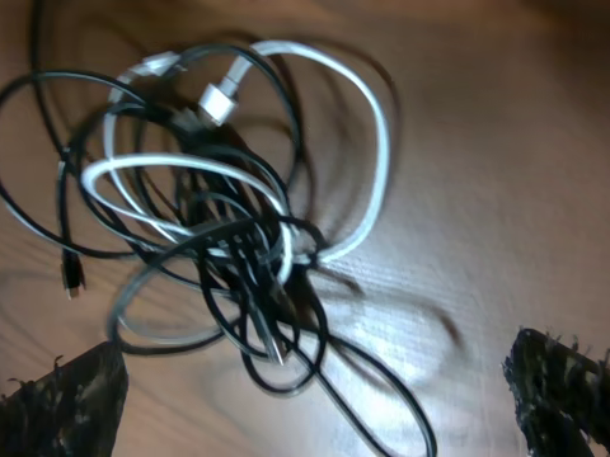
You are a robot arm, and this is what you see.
- Tell me which way, left or right, the TCP should go for the small plug at (71, 262).
- Left
- How far must I push the gripper forward so the fingertips line up with the small plug at (71, 262)?
- 17.8 centimeters
